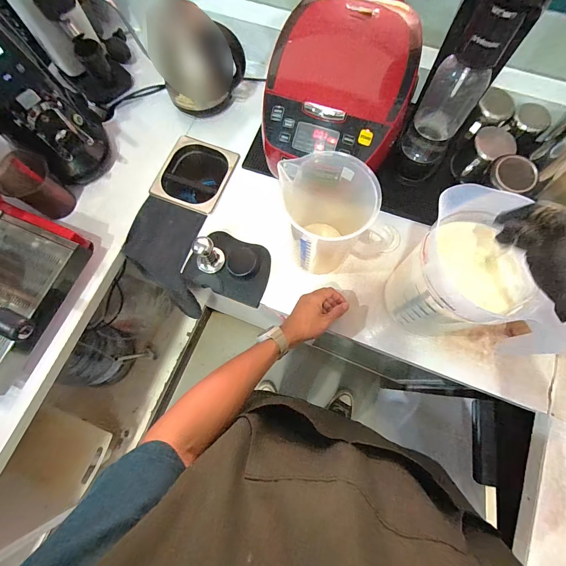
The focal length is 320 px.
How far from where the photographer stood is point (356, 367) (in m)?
1.44

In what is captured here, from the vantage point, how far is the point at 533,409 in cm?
57.9

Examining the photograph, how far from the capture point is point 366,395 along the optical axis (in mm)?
1421

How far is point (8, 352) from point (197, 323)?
36.46 inches

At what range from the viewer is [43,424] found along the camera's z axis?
3.576 feet

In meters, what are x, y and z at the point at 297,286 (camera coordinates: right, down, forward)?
(0.031, 0.008, 0.671)

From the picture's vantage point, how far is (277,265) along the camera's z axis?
0.68 metres

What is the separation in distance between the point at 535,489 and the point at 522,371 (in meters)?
0.20

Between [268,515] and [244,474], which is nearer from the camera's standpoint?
[268,515]

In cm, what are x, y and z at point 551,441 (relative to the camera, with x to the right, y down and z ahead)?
(47.6, 28.1, 55.9)

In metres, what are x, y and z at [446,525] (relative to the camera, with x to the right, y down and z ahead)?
(0.162, 0.241, 0.313)

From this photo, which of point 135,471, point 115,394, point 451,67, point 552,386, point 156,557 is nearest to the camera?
point 156,557

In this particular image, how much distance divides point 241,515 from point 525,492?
583mm

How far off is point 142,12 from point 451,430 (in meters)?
1.32

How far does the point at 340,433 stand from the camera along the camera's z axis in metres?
0.42

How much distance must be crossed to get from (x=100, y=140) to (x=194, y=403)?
68.1cm

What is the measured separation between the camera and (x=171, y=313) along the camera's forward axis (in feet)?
4.73

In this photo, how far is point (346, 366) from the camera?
4.755 feet

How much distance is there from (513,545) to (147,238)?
0.89m

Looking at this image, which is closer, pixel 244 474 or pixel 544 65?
pixel 244 474

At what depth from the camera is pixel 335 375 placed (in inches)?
57.32

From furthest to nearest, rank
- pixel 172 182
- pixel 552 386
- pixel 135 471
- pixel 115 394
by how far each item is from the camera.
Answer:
1. pixel 115 394
2. pixel 172 182
3. pixel 552 386
4. pixel 135 471

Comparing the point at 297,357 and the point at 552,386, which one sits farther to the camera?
the point at 297,357
